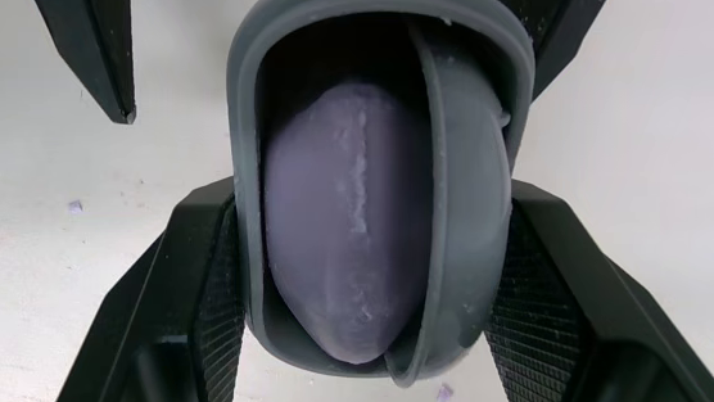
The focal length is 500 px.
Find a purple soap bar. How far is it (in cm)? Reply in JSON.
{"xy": [349, 183], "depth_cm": 6.0}
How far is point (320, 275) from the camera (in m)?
0.063
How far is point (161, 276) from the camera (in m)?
0.063
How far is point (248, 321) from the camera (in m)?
0.079
